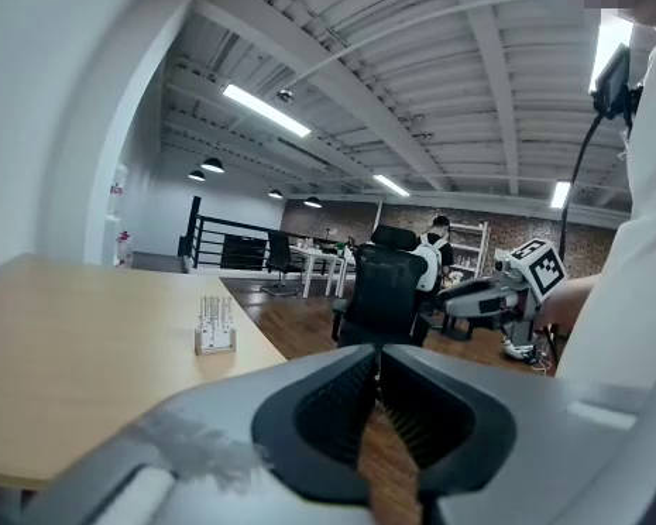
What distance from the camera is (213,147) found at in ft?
15.615

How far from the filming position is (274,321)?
8.535 feet

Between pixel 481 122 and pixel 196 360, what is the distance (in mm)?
3654

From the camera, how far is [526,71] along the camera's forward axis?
99.5 centimetres

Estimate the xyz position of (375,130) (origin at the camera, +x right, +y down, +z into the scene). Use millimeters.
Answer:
(635, -1880, 2628)

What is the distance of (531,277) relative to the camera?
0.235m

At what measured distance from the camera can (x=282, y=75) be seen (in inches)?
90.29

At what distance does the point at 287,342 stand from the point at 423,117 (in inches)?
138.41

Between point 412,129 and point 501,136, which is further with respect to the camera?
point 412,129

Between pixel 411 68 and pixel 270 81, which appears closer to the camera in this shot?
pixel 411 68

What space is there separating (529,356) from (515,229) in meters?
2.794

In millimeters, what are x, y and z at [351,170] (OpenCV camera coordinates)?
(541, -2252, 4868)

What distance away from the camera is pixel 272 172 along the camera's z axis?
5096 mm

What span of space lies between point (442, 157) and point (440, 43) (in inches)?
109.64

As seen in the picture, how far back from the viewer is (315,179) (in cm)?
514.1

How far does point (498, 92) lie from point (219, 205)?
573.4 centimetres

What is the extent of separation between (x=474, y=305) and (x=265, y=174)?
563.1 centimetres

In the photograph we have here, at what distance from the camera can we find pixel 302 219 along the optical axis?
5436 millimetres

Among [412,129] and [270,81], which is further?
[412,129]

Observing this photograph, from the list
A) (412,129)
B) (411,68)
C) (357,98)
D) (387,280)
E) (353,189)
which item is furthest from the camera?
(353,189)

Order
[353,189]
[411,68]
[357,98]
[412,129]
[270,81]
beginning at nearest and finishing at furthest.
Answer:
[411,68], [357,98], [270,81], [412,129], [353,189]

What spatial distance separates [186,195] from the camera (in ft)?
15.338

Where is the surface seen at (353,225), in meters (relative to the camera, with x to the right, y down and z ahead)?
(0.638, -0.954, 5.370)
